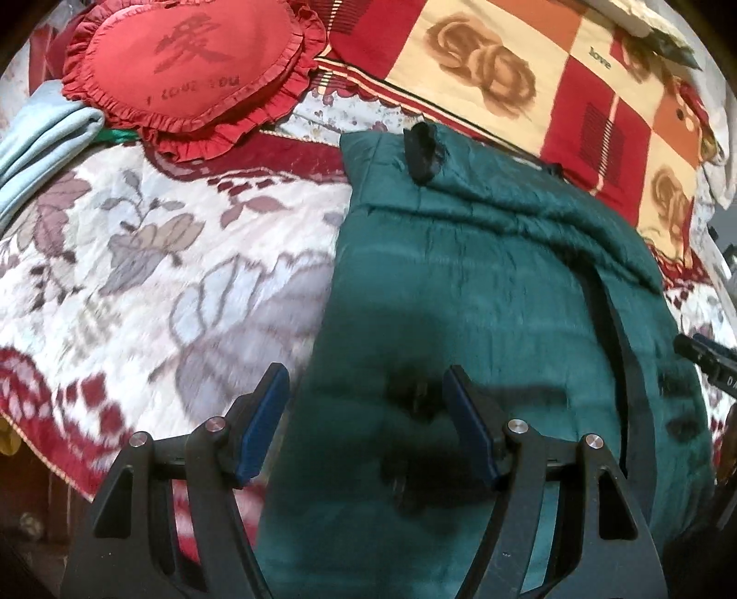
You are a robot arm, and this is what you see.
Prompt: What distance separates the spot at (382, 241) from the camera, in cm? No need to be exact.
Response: Approximately 19 cm.

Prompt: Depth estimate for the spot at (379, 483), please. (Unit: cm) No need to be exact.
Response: Approximately 11 cm.

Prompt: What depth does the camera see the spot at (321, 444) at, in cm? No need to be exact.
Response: Approximately 11 cm.

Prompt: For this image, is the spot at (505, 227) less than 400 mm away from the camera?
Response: Yes.

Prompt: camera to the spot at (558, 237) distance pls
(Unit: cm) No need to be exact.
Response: Approximately 22 cm.

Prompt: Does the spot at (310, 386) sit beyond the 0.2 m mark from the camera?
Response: No.

